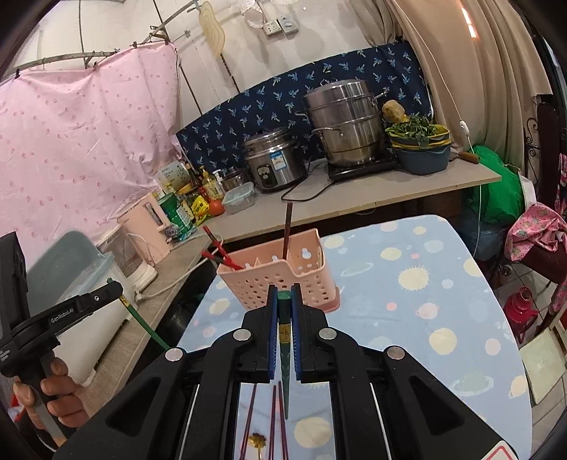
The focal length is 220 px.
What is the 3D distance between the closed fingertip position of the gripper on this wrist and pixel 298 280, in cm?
22.5

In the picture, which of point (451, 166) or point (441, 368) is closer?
point (441, 368)

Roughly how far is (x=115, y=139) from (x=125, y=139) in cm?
7.6

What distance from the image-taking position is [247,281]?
14.52 inches

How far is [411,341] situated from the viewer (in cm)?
26.6

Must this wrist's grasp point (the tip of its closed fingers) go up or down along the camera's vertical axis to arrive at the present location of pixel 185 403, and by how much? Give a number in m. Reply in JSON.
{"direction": "down", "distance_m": 0.018}

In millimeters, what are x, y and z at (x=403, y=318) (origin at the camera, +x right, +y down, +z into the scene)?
(194, 134, 306)

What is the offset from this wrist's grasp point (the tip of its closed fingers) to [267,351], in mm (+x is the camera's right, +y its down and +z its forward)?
(-8, 4, -58)

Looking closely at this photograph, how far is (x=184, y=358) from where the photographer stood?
0.201 ft

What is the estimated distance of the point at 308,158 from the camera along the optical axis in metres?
1.18

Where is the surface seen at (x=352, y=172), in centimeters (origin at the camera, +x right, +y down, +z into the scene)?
(24.9, -24.3, 76.5)

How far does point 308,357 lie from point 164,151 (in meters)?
1.34

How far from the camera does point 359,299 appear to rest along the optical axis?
15.05 inches

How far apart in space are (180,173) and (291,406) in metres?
1.29

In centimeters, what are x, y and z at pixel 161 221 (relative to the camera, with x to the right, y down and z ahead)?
(-49.4, -6.4, 77.6)

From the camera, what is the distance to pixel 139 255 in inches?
27.42

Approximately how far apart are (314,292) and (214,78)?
1.32 meters

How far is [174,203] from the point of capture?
0.85 meters

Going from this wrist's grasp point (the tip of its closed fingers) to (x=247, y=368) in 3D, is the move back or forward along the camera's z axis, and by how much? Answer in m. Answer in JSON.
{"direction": "back", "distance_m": 0.065}

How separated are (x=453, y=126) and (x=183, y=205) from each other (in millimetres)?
1401

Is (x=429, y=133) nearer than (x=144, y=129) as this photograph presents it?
Yes

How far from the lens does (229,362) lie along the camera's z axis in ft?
0.20

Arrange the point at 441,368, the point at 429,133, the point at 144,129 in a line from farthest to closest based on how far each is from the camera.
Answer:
the point at 144,129, the point at 429,133, the point at 441,368

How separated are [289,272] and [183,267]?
1.445ft

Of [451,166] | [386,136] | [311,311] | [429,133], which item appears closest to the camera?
[311,311]

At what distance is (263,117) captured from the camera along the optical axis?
103.6 centimetres
